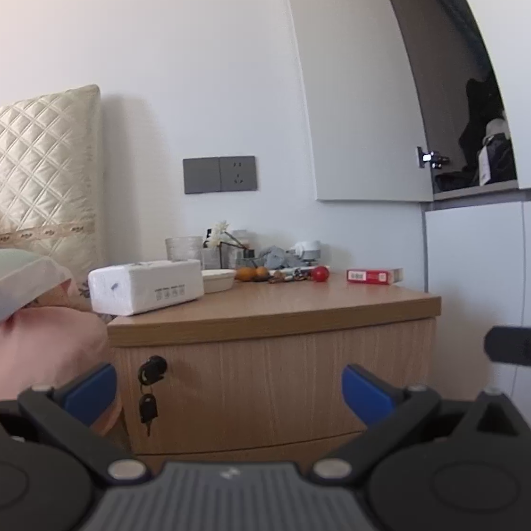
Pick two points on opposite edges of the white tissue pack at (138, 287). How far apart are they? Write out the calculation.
Real span ≈ 15.7 cm
Opposite edges: (90, 294), (202, 280)
Span in pixels = √((202 − 90)² + (294 − 280)²) = 113 px
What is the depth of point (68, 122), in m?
0.632
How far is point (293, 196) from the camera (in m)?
0.818
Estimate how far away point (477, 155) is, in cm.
69.9
